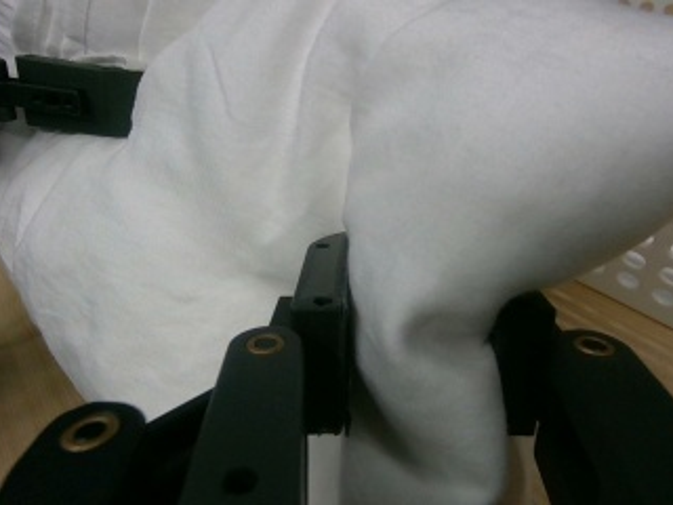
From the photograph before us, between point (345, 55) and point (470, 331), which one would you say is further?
point (345, 55)

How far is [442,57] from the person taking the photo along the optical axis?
2.97 inches

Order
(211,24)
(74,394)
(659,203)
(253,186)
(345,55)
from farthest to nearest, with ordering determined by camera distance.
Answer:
(74,394), (211,24), (253,186), (345,55), (659,203)

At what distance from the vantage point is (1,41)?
0.174 meters

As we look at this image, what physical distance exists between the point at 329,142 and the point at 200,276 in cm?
4.9

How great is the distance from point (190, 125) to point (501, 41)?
101 mm

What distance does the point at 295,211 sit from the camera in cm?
11.5

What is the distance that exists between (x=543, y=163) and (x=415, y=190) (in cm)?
2.2

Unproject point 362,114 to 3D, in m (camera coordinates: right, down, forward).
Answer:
(0.005, -0.028, 0.092)

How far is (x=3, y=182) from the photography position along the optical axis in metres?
0.174

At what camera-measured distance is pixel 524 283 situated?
0.227 ft

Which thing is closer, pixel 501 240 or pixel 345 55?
pixel 501 240

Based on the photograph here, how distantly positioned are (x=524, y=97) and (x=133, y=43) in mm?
149

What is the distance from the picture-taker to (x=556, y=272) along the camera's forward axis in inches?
2.65

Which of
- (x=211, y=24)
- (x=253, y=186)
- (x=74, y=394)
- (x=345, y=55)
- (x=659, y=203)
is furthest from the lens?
(x=74, y=394)

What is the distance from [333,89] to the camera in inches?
4.15

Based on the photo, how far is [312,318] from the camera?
0.076 meters

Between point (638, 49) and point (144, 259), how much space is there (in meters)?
0.116

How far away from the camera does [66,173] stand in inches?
6.35

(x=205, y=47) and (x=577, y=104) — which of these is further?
(x=205, y=47)

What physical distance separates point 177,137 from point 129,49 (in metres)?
0.049

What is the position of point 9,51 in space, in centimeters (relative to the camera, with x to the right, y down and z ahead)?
(-12.0, -7.4, 17.2)

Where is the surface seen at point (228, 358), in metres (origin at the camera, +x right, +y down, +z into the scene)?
(-0.016, 0.016, 0.069)
